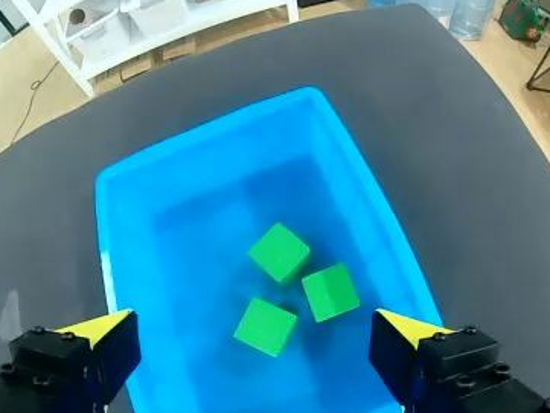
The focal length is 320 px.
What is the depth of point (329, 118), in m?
0.197
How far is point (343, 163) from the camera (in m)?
0.199
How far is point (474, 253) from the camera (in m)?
0.212
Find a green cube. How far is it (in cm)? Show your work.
Position in the image: (264, 328)
Edges: (244, 316), (288, 338)
Size in pixels = sqrt((288 - 244)**2 + (338 - 316)**2) = 49 px
Physical size ~ 3.0 cm
Distance = focal length * physical size / size in pixels = 320 * 3.0 / 49 = 19.6 cm
